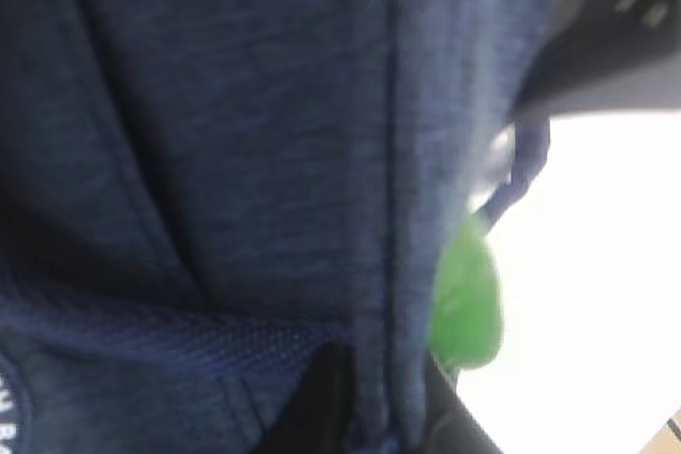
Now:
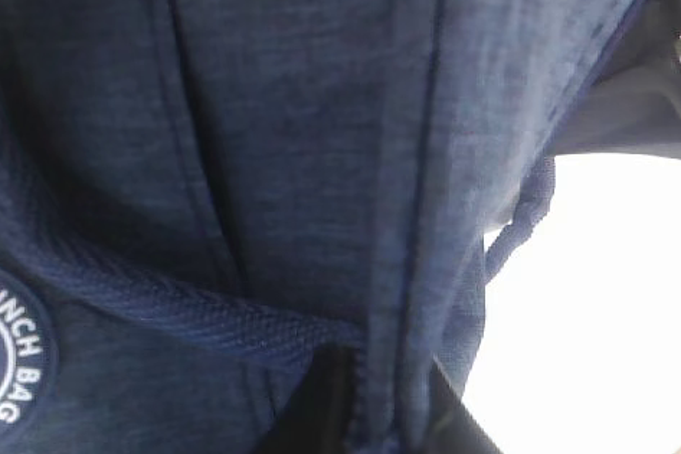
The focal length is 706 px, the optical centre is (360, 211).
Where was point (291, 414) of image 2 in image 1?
on the gripper
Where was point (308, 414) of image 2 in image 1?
on the gripper
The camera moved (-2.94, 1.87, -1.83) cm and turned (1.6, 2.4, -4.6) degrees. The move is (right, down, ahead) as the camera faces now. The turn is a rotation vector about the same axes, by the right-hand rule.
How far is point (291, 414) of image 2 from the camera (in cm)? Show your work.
Match in image 1: it moves with the camera, so can't triangulate
Depth: about 9.4 cm
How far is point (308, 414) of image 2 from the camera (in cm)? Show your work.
Match in image 1: it moves with the camera, so can't triangulate
Depth: about 9.4 cm
